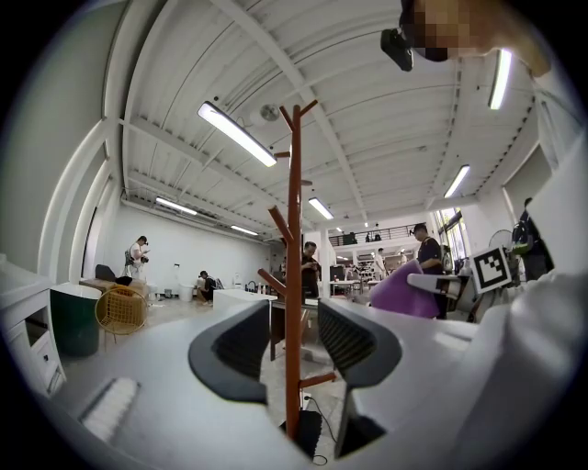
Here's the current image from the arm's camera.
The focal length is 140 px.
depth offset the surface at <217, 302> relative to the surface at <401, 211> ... -3.2 feet
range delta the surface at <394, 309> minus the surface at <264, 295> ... -8.4 feet
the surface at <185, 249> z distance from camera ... 12.0 feet
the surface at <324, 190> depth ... 9.8 feet
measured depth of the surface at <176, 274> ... 11.0 feet
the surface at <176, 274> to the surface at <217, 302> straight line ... 6.8 feet
